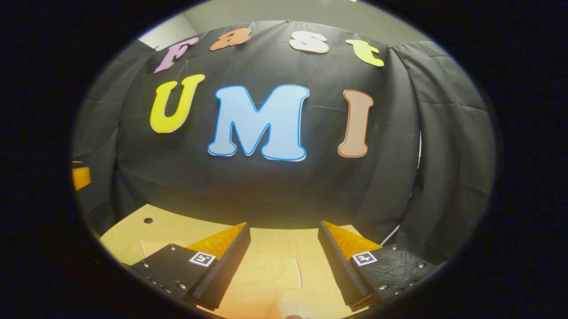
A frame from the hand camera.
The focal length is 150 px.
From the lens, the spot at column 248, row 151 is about 481 mm away.
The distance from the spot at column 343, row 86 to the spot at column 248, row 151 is 490 mm.
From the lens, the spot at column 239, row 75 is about 447 mm away.
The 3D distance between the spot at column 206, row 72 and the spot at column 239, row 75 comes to 174 mm.
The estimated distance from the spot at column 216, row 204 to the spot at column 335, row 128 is 582 mm.
